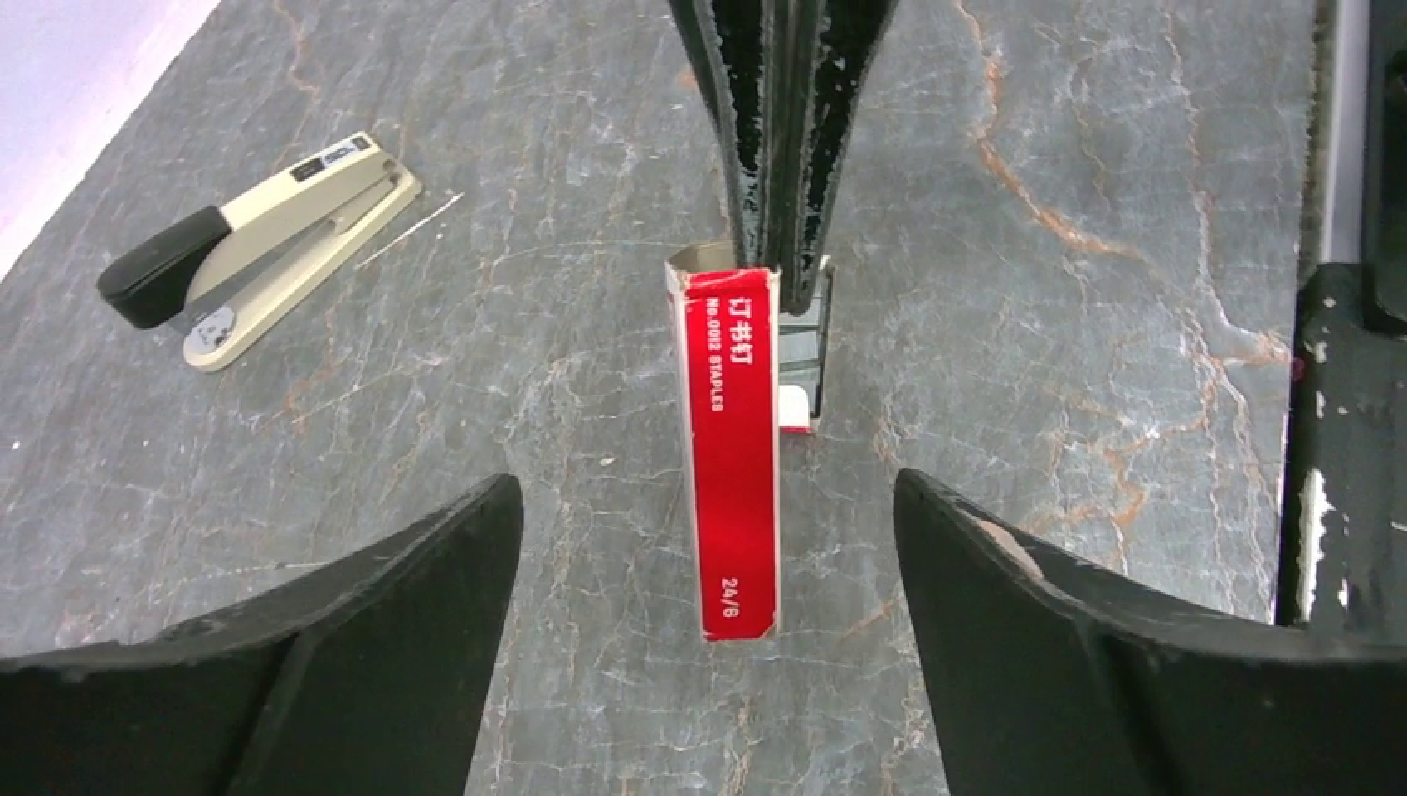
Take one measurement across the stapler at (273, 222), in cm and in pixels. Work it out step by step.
Real span ≈ 13.7 cm
Edges: (157, 325), (369, 138)
Apparent span = √((369 − 157)² + (325 − 138)²) = 283 px
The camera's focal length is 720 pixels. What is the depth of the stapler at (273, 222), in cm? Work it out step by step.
Distance = focal length × real span / apparent span = 720 × 13.7 / 283 = 34.9 cm
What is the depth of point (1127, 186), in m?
0.28
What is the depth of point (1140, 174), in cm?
27.7
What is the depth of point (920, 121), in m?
0.32
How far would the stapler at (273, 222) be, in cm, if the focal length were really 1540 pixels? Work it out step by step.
Distance = focal length × real span / apparent span = 1540 × 13.7 / 283 = 74.6 cm
